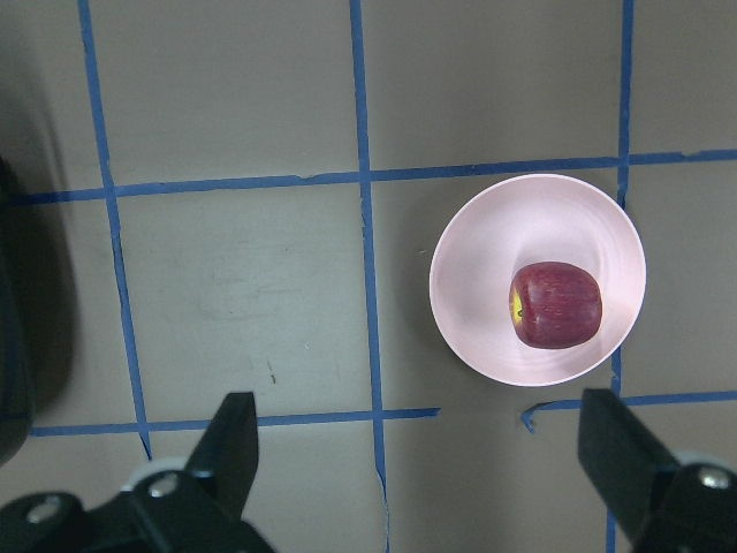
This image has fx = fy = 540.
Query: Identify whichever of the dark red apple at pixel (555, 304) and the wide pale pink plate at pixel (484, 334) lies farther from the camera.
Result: Probably the wide pale pink plate.
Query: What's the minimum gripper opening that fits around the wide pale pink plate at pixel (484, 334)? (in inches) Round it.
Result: About 8 in.
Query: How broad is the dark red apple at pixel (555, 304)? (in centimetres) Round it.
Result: Close to 7 cm.
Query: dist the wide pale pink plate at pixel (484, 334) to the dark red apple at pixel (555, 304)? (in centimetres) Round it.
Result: roughly 9 cm
